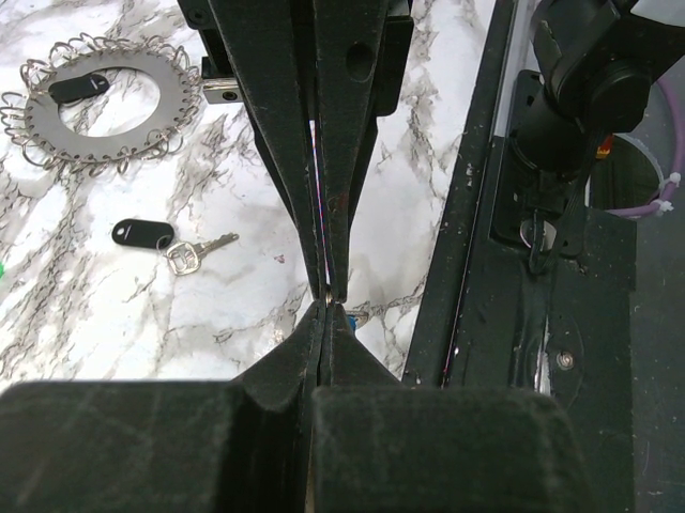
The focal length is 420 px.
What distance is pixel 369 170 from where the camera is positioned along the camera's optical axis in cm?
35.2

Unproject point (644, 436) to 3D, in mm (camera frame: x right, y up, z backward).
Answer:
(194, -113, -268)

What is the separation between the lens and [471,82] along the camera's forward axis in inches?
16.06

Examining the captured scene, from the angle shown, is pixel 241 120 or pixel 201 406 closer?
pixel 201 406

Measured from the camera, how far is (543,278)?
315 millimetres

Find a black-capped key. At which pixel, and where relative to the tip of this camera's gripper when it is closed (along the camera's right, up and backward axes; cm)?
[143,233], offset (-14.4, 4.0, -16.1)

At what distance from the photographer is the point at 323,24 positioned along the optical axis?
10.6cm

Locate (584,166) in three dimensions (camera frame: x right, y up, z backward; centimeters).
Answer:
(18.3, 7.3, -31.8)

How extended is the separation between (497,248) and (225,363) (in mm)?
219

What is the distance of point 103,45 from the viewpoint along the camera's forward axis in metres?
0.402

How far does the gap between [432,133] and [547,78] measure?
0.374 feet

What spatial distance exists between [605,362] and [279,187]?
259 millimetres

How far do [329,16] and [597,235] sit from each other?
1.018ft

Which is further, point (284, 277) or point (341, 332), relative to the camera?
point (284, 277)

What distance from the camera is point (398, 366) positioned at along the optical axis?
28.3 centimetres

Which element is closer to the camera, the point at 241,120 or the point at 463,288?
the point at 463,288

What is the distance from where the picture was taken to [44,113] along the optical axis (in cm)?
35.7

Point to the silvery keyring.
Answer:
(102, 102)

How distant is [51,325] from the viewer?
0.922 feet

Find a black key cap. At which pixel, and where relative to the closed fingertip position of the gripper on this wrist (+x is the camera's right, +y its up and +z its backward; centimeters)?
(80, 88), offset (-23.0, 17.4, -22.1)
